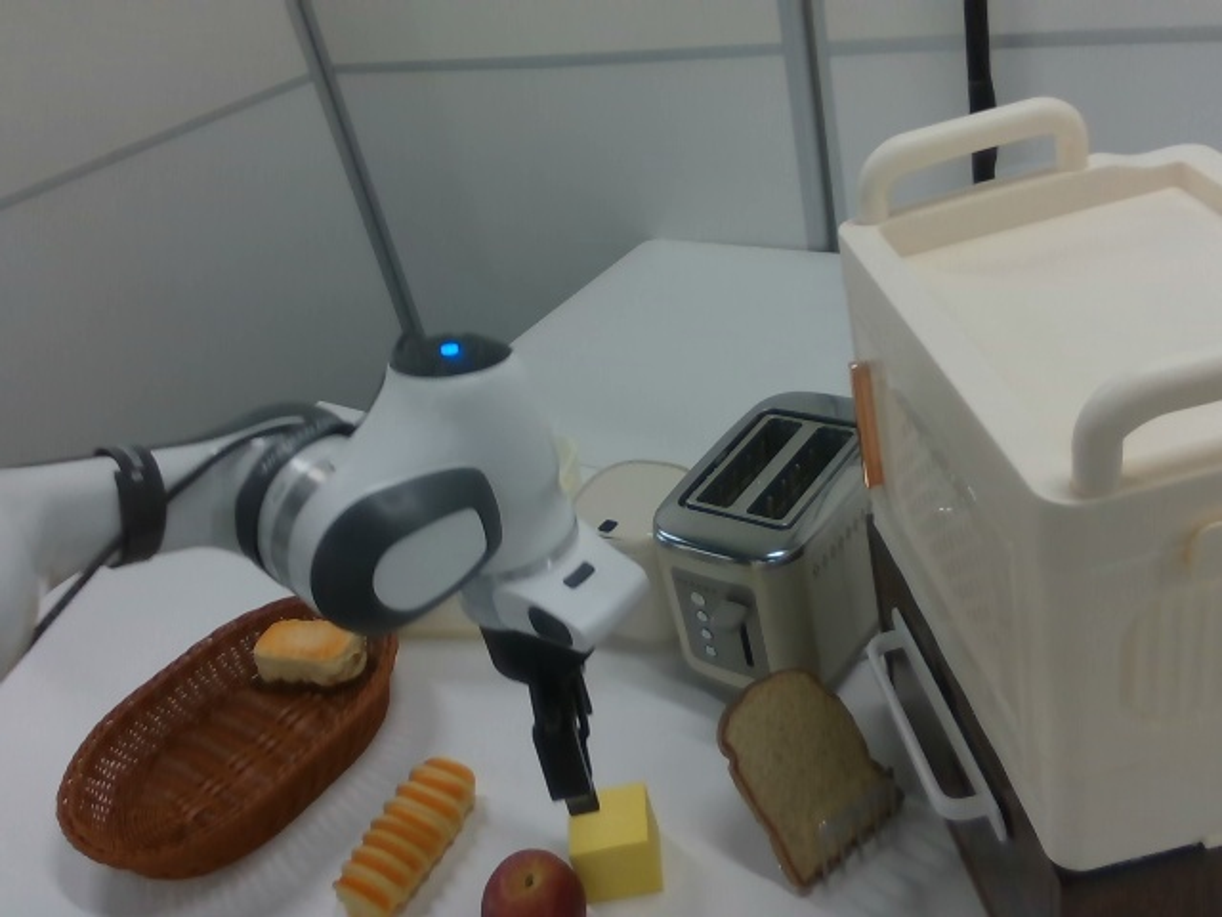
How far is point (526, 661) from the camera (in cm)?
74.1
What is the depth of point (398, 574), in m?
0.61
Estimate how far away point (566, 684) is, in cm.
76.2
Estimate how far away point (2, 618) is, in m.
0.50
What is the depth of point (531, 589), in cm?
69.0
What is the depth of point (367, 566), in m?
0.60
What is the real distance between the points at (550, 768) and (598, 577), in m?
0.14
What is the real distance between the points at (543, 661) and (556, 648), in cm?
1.3
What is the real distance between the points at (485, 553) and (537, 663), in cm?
12.2
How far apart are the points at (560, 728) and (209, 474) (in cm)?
26.6
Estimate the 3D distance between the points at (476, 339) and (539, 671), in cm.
22.2
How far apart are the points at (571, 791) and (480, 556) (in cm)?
20.1
